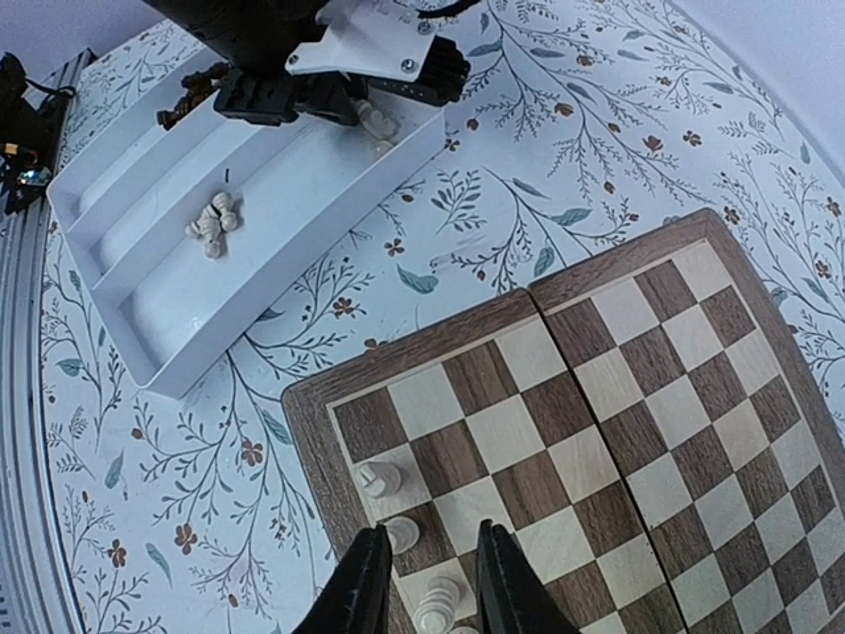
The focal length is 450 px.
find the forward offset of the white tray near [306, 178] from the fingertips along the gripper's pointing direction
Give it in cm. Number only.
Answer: 25.9
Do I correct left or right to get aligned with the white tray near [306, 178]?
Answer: left
